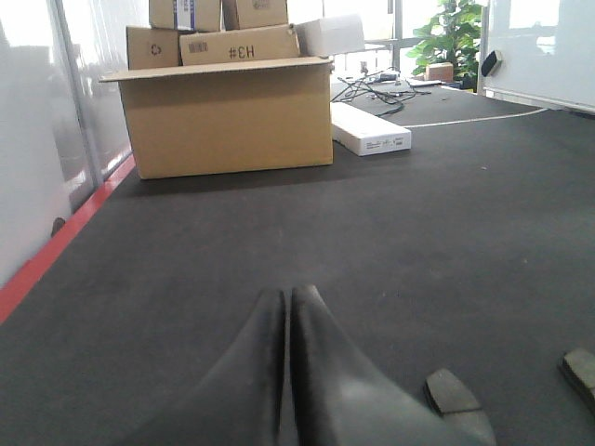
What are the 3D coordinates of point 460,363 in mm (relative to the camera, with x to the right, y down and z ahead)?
(161, 150, 433)

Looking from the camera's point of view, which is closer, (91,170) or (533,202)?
(533,202)

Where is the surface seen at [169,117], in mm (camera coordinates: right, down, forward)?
(-265, -192, 1026)

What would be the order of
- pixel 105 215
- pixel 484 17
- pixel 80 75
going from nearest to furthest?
1. pixel 105 215
2. pixel 80 75
3. pixel 484 17

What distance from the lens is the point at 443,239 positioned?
67.4cm

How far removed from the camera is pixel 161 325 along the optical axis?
52.7 cm

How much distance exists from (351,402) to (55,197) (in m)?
0.926

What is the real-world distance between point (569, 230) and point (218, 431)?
0.735 metres

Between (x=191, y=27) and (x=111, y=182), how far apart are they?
40.9 centimetres

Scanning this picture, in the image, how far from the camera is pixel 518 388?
0.399 meters

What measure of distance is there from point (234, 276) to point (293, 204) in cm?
26.8

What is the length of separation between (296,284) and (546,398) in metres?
0.291

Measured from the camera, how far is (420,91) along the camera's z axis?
6.900ft

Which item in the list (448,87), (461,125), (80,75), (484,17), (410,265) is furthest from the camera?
(448,87)

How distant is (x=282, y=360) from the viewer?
9.7 centimetres

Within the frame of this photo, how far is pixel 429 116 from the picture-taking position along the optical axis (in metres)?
1.547

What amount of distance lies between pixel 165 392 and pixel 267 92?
28.53 inches

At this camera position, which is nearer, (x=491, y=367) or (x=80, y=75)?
(x=491, y=367)

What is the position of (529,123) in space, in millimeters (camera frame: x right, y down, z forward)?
(688, -231, 1324)

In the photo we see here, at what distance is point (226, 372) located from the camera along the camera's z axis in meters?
0.082

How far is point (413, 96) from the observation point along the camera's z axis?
199.2 centimetres

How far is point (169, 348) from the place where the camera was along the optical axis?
487 mm

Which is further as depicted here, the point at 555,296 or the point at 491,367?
the point at 555,296
